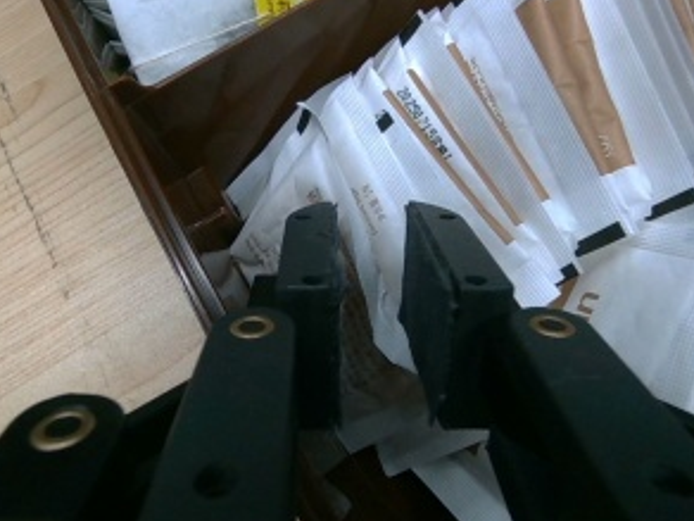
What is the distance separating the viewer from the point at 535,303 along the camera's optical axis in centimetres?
9.9

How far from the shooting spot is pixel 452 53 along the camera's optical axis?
0.379 ft

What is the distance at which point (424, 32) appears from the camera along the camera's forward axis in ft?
0.39

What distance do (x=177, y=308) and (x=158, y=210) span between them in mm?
65

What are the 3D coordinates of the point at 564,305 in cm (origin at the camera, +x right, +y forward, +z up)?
(4.1, 9.8, -0.9)

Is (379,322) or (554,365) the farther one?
(379,322)

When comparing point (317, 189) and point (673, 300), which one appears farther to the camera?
point (317, 189)

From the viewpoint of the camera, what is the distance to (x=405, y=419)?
10.3 cm

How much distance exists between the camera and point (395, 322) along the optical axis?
0.10m

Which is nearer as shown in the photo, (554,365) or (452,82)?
(554,365)

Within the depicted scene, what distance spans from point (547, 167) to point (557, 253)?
0.02 metres

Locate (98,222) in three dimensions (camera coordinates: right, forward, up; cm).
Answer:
(-7.6, 15.6, 1.2)

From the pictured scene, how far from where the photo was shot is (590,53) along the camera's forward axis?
10.6 cm

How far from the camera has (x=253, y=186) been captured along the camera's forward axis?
0.14m

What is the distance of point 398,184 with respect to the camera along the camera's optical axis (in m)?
0.11

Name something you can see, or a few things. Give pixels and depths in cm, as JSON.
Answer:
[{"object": "sachets", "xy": [495, 129], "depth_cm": 10.8}]

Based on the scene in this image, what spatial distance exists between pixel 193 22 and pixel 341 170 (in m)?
0.05

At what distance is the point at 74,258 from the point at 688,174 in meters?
0.16
